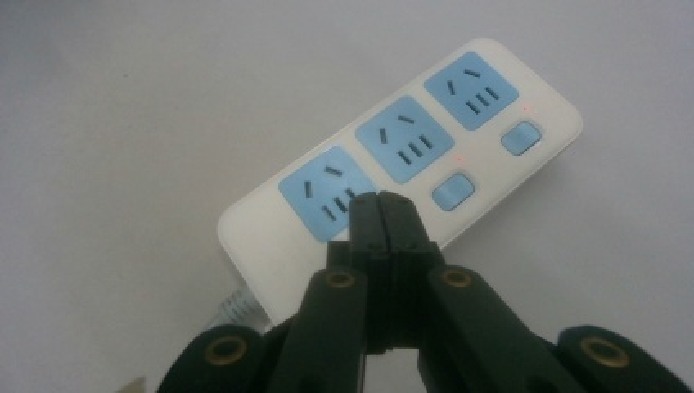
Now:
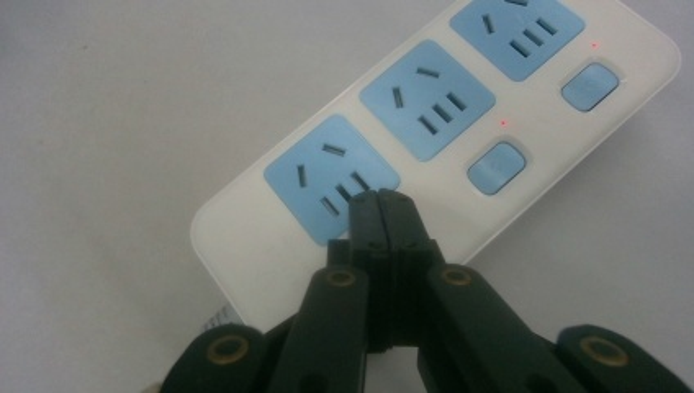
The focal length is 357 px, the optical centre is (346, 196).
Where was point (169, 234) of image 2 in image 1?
[190, 233]
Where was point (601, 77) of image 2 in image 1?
[529, 132]
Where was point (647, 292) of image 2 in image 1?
[563, 293]
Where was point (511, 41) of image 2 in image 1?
[467, 101]
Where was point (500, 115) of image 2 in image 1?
[457, 154]
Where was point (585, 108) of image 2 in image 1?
[517, 153]
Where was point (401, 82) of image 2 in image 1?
[386, 125]
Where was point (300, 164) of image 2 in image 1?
[307, 180]
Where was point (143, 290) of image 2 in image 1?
[165, 278]
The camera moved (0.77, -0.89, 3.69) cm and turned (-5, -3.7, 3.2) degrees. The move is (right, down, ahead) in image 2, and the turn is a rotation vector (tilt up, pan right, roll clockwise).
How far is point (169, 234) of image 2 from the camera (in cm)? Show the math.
Same point in image 1: (190, 233)
Lens distortion: small
Without the rotation = (190, 233) rotated by (5, 3.7, -3.2) degrees = (219, 209)
Parallax in x = 219 - 169 = 50 px
Pixels from centre = 219 - 346 = -127 px
Depth = (focal length · move right - pixels from centre · move ahead) / parallax = (357 · 0.77 - (-127) · 3.69) / 50 = (274.89 - (-468.63)) / 50 = 743.52 / 50 = 14.9 cm
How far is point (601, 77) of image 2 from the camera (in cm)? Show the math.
Same point in image 1: (529, 132)
Lens distortion: small
Without the rotation = (529, 132) rotated by (5, 3.7, -3.2) degrees = (558, 85)
Parallax in x = 558 - 601 = -43 px
Pixels from centre = 558 - 346 = 212 px
Depth = (focal length · move right - pixels from centre · move ahead) / parallax = (357 · 0.77 - 212 · 3.69) / (-43) = (274.89 - 782.28) / (-43) = -507.39 / (-43) = 11.8 cm
